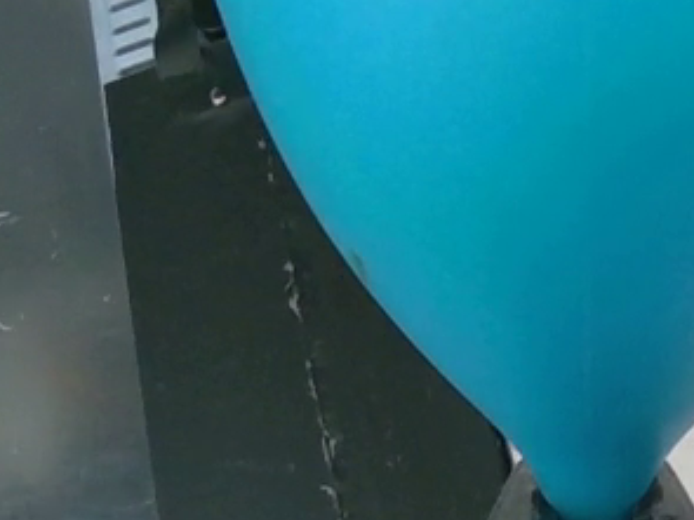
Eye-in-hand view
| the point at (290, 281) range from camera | 41 cm |
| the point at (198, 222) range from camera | 43 cm |
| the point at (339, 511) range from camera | 37 cm |
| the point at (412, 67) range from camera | 8 cm |
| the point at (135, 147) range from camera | 46 cm |
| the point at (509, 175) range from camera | 8 cm |
